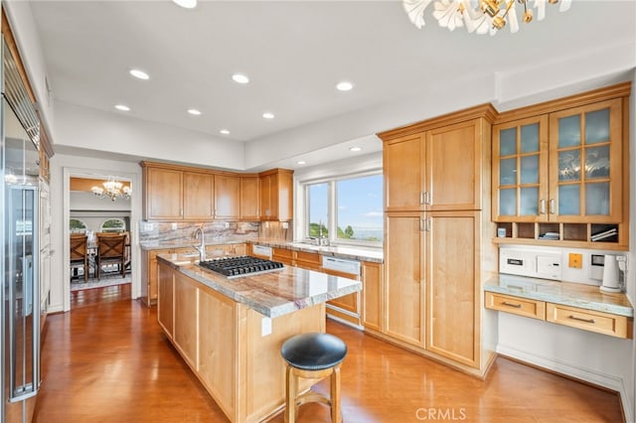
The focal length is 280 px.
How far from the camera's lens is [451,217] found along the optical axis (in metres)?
2.58

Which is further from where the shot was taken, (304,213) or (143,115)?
(304,213)

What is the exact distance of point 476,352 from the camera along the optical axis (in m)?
2.40

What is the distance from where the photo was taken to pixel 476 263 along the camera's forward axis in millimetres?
2430

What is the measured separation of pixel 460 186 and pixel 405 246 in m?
0.80

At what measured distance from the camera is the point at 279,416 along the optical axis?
1.92 metres

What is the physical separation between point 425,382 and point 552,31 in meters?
2.73

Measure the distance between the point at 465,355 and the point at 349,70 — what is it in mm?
2688

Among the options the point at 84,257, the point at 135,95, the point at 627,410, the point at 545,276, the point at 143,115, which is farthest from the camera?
the point at 84,257

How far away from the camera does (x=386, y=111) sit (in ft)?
9.85

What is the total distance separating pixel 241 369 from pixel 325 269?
2.04 m

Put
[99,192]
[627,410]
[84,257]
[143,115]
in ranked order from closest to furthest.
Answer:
[627,410], [143,115], [84,257], [99,192]

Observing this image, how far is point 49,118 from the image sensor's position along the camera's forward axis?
275 centimetres

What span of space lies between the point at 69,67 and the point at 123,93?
22.2 inches

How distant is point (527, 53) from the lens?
208 centimetres

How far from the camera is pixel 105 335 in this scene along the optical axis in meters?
3.22

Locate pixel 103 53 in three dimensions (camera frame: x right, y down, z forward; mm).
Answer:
(-1698, -1257, 2232)

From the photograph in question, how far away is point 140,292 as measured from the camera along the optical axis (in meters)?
4.64

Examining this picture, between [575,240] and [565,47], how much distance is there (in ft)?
4.92

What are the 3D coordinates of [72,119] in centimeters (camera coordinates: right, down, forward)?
(-296, -111, 339)

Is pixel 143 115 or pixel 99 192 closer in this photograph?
pixel 143 115

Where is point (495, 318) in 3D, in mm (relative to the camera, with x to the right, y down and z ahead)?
(1704, 1027, 2705)

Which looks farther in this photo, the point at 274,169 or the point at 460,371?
the point at 274,169
